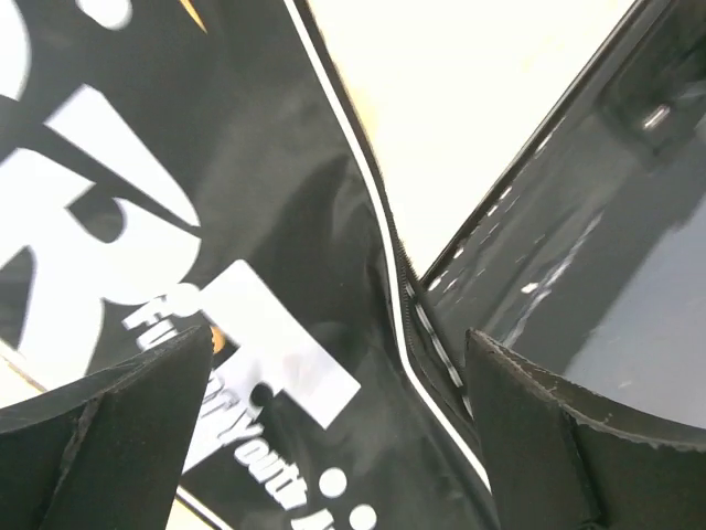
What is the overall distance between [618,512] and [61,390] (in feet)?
0.343

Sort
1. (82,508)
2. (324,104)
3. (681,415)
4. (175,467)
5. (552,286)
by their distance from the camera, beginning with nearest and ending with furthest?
(82,508), (175,467), (324,104), (552,286), (681,415)

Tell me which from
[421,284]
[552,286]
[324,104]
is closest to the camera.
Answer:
[324,104]

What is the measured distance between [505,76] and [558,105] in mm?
41

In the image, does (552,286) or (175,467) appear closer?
(175,467)

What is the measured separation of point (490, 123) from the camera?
0.259 m

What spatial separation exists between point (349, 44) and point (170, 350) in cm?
19.0

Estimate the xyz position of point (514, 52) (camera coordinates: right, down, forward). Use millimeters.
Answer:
(94, -132, 261)

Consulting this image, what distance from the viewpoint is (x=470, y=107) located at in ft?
0.836

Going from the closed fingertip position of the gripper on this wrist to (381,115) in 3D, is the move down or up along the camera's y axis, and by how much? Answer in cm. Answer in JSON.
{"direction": "up", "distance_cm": 11.0}

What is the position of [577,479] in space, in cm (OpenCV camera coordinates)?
(3.7, 3.6, 7.2)

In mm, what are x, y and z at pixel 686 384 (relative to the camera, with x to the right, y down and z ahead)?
(237, 84, 308)

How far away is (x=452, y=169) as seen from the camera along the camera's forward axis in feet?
0.835

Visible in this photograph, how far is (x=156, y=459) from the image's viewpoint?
0.348 feet

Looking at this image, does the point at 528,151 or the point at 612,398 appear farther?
the point at 612,398

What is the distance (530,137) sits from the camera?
10.53 inches

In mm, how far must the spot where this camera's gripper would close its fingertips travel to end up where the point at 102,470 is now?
79

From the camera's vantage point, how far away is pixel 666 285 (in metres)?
0.297

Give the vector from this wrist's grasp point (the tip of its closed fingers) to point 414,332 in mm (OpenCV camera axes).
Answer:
(40, 13, 101)

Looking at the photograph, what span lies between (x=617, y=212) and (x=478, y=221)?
0.333 feet

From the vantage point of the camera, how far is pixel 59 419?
7.3 centimetres

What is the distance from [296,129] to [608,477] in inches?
7.88

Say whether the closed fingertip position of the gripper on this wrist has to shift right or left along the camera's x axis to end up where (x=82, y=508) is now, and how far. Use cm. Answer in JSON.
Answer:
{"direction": "left", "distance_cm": 4.3}

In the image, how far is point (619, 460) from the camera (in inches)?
2.42

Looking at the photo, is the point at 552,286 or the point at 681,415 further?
the point at 681,415

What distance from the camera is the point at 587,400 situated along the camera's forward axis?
0.087 metres

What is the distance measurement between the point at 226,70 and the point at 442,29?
0.126 meters
